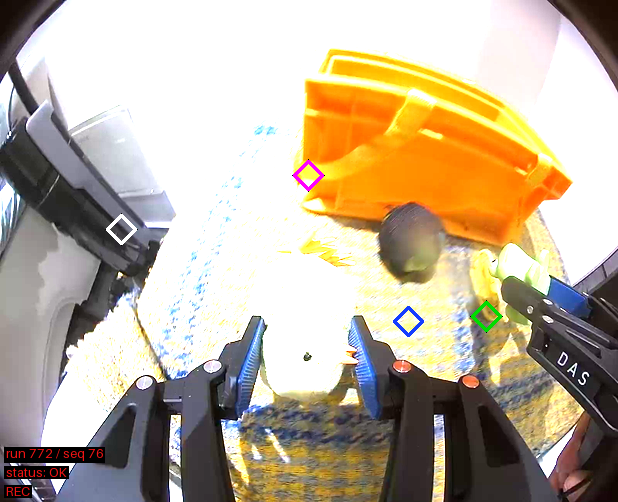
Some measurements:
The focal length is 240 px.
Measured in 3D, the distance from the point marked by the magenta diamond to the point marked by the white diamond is 53 cm.
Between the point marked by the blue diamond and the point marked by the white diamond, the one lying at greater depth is the point marked by the white diamond.
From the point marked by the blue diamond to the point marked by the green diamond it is 9 cm.
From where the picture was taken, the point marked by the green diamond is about 18 cm away.
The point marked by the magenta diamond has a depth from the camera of 21 cm.
